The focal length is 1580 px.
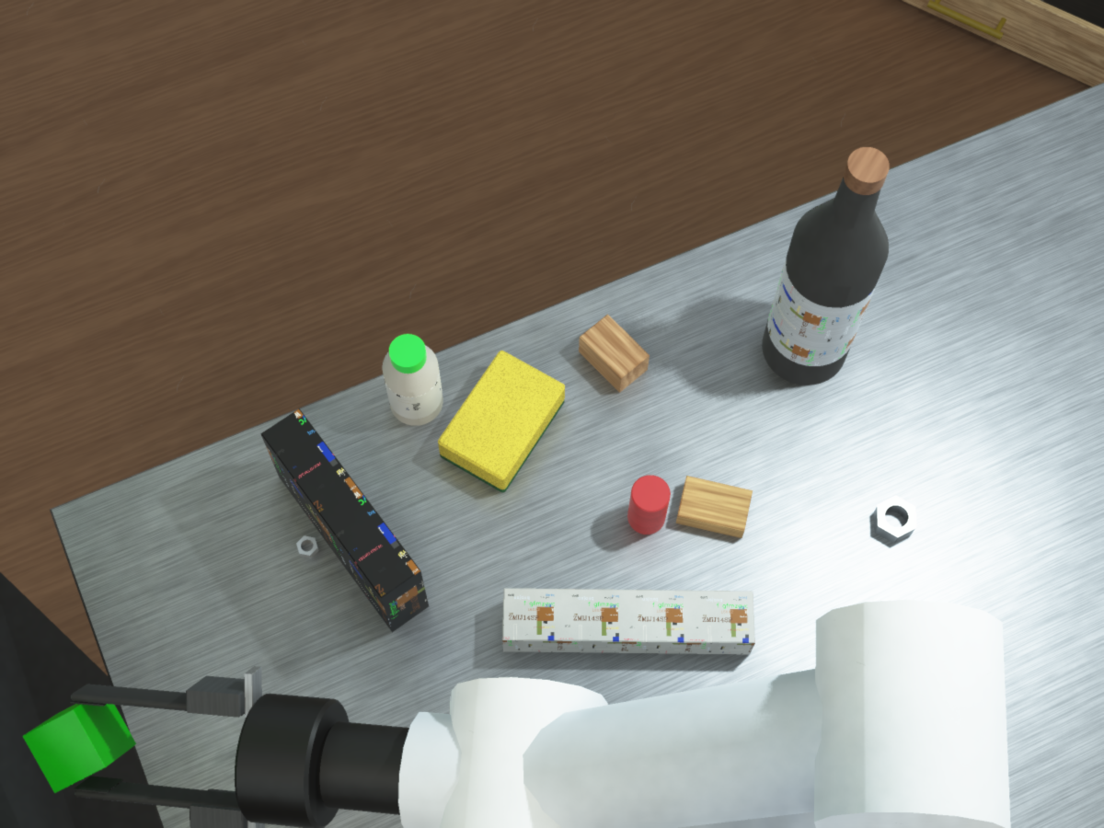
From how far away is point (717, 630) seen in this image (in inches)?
50.01

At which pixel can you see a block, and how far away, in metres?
[614, 353], 1.372 metres

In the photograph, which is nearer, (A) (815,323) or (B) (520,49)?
(A) (815,323)

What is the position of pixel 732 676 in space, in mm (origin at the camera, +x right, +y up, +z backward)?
(148, -215, -1293)

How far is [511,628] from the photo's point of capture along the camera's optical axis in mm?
1270

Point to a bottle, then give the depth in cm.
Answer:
(829,276), 122.2 cm

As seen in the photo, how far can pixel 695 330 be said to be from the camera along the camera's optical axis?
141.8cm

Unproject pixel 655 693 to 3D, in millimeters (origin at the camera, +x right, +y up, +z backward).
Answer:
(84, -228, -1287)

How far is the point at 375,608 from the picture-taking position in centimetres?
130.5

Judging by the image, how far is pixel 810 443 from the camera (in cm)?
137.5

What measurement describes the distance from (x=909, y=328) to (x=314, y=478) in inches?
21.73

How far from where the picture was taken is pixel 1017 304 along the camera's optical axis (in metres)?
1.431

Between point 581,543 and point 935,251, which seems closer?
point 581,543

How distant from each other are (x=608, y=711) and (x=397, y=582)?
0.315 metres

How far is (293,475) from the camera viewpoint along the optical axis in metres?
1.254

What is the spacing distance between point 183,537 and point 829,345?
0.569 m

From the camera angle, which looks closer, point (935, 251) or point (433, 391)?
point (433, 391)

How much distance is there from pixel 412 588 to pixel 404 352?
0.636ft

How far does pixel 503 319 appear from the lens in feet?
7.299
